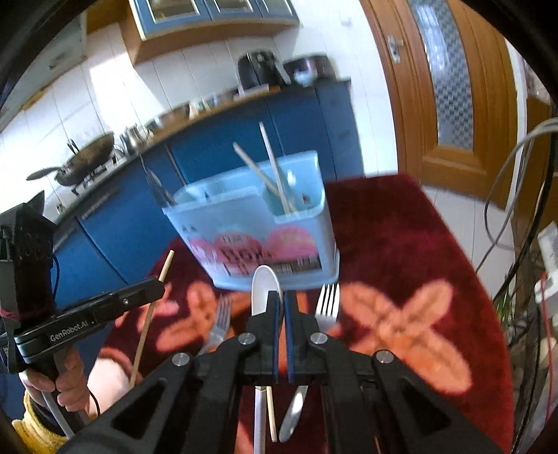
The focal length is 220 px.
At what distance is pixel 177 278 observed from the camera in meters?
0.357

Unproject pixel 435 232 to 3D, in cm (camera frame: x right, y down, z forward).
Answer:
(22.9, -1.5, 25.4)

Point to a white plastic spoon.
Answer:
(263, 290)

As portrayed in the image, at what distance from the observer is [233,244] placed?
0.234 meters

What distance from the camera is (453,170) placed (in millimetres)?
996

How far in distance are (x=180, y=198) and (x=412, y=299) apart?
1.061 ft

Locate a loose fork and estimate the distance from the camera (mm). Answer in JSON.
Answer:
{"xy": [327, 307], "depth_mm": 229}

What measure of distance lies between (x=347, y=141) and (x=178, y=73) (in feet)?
3.867

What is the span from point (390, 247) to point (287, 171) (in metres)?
0.170

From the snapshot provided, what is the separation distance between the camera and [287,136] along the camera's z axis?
92.7cm

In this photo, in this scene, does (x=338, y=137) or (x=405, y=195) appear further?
(x=338, y=137)

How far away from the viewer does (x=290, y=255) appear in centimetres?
23.4

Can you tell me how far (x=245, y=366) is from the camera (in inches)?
2.68

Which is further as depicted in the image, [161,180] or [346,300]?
[161,180]

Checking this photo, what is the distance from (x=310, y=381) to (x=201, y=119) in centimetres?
78.6

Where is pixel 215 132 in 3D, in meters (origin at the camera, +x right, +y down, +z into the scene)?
(-0.237, -0.405, 0.691)

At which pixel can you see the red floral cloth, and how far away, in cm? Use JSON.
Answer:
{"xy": [401, 244], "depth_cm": 26.3}

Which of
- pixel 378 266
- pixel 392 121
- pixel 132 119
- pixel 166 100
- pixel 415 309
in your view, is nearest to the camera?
pixel 415 309

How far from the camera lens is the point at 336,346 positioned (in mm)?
74

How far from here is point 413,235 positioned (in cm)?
26.6
